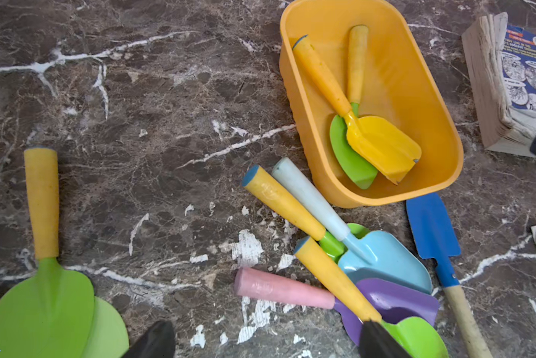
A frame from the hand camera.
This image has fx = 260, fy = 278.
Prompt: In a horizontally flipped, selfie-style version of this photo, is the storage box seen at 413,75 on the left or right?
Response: left

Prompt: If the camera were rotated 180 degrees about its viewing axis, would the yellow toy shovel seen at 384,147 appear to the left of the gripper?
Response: yes

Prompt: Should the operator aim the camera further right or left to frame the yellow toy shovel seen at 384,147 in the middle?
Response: right

